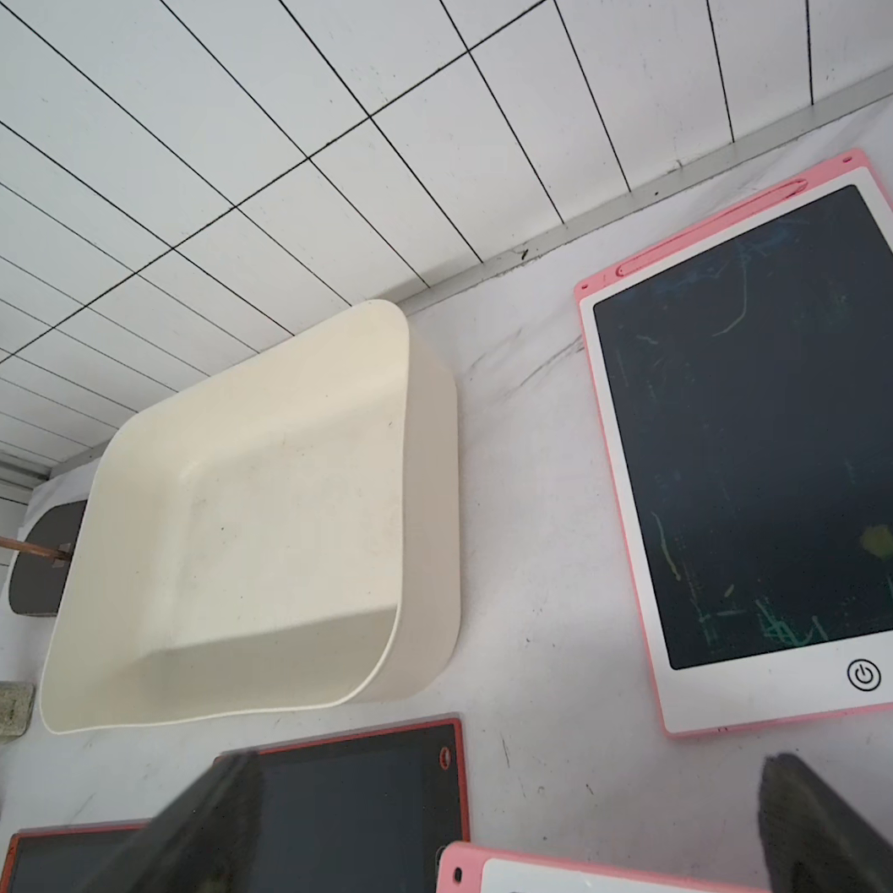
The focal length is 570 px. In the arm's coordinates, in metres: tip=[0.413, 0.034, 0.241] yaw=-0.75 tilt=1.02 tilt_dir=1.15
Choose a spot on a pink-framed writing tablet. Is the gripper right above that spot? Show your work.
Pink-framed writing tablet: at (860, 558)
Spot straight below the gripper: (727, 781)
Offset right in the image ≈ 0.077 m
Offset up in the image ≈ 0.089 m
Image right, in the arm's axes = (cos(yaw), sin(yaw)) = (cos(-0.75), sin(-0.75)) = (0.732, -0.682)
Image up, in the arm's axes = (-sin(yaw), cos(yaw)) = (0.682, 0.732)
Move = offset right × image right + offset up × image up = 0.077 × (0.732, -0.682) + 0.089 × (0.682, 0.732) = (0.117, 0.013) m
Target = tip + move = (0.413, 0.034) + (0.117, 0.013) = (0.530, 0.047) m
Length of the move = √(0.117² + 0.013²) = 0.118 m
Lined up (within 0.02 m)? 0.118 ≥ 0.02, so no
